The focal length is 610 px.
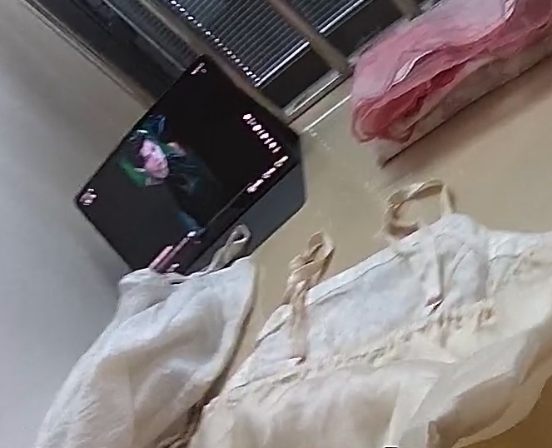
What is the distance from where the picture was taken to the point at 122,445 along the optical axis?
0.508 m

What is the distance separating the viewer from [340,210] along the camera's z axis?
0.604m

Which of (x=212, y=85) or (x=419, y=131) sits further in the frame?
(x=212, y=85)

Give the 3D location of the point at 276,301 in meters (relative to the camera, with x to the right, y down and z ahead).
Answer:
(0.000, 0.072, 0.583)

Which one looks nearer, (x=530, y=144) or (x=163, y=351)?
(x=530, y=144)

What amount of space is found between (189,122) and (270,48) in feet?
0.763

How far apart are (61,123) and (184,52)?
0.760 ft

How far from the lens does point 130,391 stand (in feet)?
1.760

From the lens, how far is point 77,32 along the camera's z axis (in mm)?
929

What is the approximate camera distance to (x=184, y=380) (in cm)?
55.7

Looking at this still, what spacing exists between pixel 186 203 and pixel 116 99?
0.337 meters

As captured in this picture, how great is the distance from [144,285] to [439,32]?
40.0 centimetres

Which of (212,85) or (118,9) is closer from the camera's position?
(212,85)

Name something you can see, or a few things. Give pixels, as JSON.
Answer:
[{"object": "dress", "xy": [393, 344]}]

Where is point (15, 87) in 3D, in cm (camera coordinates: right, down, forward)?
(-43.6, -23.2, 94.4)

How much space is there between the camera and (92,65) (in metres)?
0.937

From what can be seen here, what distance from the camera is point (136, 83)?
3.093 feet

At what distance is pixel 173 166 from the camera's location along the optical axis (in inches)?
32.38
